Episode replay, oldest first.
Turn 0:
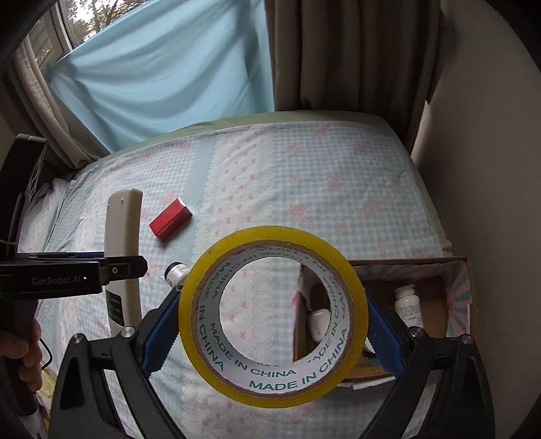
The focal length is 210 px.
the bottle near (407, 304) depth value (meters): 0.286
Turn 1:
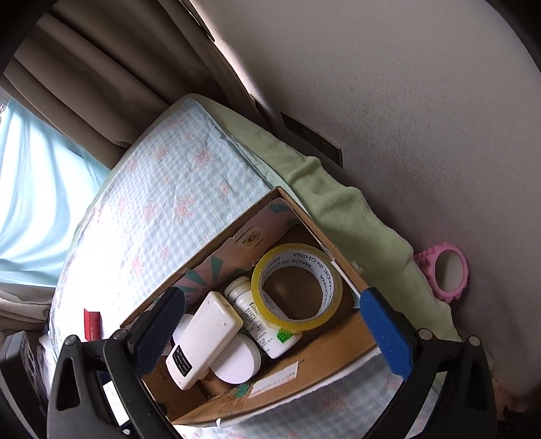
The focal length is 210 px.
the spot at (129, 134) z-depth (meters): 0.539
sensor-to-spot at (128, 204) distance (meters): 0.444
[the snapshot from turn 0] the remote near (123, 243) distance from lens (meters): 0.145
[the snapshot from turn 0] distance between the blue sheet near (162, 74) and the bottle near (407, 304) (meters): 1.154
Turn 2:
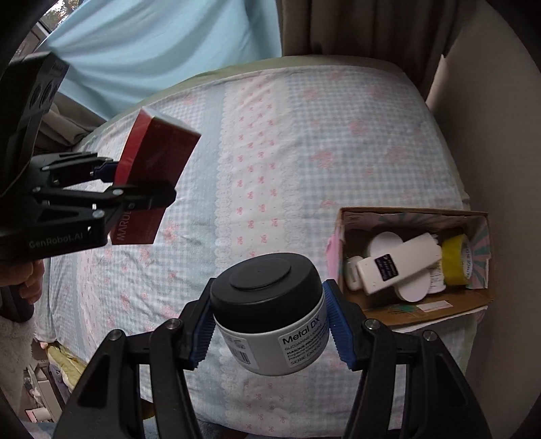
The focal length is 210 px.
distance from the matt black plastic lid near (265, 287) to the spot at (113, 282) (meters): 0.585
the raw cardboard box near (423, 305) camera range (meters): 0.272
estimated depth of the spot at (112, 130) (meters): 0.576
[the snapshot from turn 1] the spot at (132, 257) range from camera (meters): 0.389
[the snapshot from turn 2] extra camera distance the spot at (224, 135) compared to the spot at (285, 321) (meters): 0.394
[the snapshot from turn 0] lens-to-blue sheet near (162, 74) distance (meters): 0.634
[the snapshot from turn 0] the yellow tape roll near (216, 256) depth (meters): 0.097
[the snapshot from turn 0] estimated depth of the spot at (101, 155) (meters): 0.911
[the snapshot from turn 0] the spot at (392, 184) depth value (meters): 0.450
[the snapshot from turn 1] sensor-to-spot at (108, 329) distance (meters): 0.381
